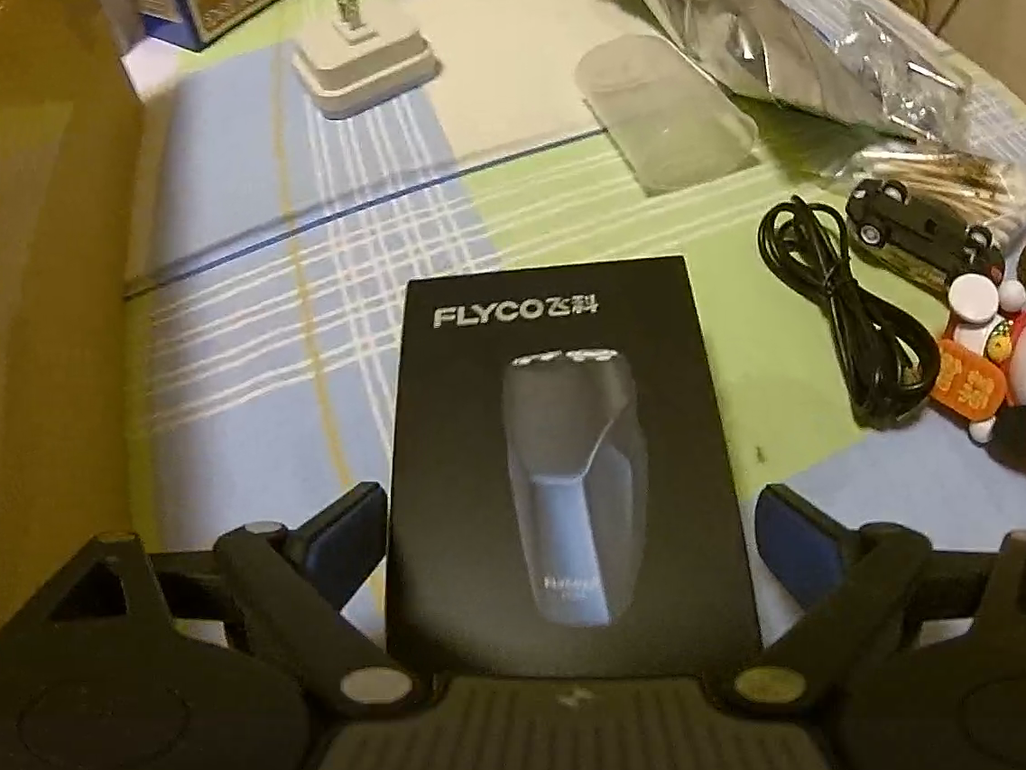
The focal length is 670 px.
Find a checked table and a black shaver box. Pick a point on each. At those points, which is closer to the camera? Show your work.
Checked table: pixel (251, 264), depth ≈ 25.2 cm
Black shaver box: pixel (567, 436), depth ≈ 14.4 cm
Depths: 14.4 < 25.2
Answer: black shaver box
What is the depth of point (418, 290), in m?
0.170
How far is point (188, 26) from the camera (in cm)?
34.1
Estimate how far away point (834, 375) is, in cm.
21.5
